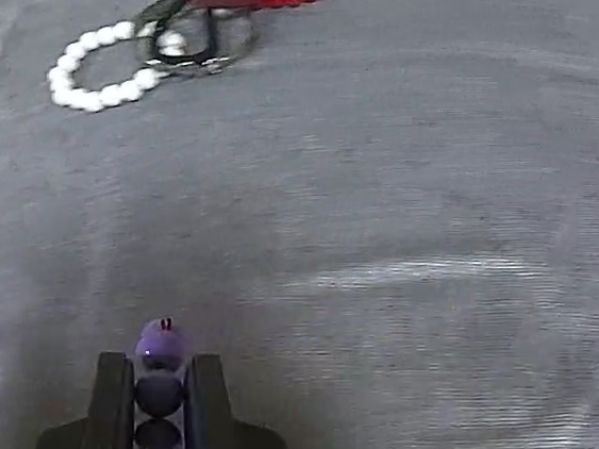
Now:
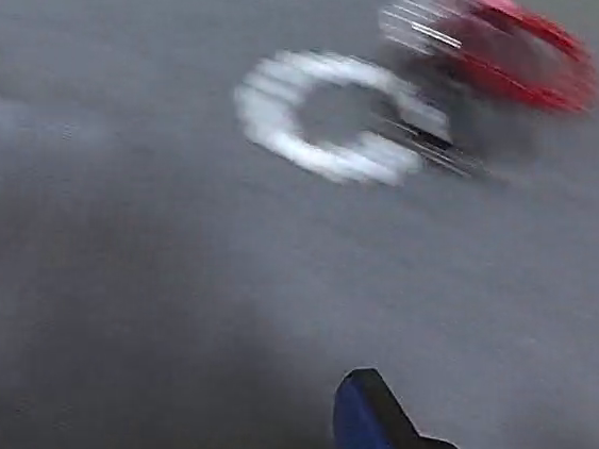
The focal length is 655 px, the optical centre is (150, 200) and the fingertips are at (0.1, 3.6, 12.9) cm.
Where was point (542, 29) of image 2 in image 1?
out of view
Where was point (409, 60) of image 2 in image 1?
[165, 6]
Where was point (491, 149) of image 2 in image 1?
[232, 50]
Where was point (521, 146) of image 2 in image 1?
[259, 39]
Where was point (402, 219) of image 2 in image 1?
[156, 123]
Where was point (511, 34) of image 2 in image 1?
out of view
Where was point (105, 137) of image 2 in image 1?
out of view
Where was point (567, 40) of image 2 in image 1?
out of view
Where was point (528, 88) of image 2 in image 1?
out of view
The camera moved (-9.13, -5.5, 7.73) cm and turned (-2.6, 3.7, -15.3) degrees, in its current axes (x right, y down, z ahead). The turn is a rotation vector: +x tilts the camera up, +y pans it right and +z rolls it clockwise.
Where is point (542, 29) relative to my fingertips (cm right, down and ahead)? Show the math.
Same point in image 1: out of view, so can't triangulate
Depth by eye ≈ 26.4 cm
Right of the camera ≈ 18.7 cm
Down from the camera ≈ -8.2 cm
From the fingertips = (right, down, depth) - fingertips = (18.7, -8.2, 26.4) - (0.1, 3.6, 12.9) = (18.6, -11.8, 13.5) cm
If I closed now, would that point be between the fingertips? no
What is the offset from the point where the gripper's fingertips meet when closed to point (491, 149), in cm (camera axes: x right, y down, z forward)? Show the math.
Same point in image 1: (232, 50)
Lens distortion: too large to triangulate
Depth by eye ≈ 23.3 cm
Right of the camera ≈ 13.4 cm
Down from the camera ≈ -2.0 cm
From the fingertips = (right, down, depth) - fingertips = (13.4, -2.0, 23.3) - (0.1, 3.6, 12.9) = (13.3, -5.6, 10.4) cm
If I closed now, would that point be between the fingertips? no
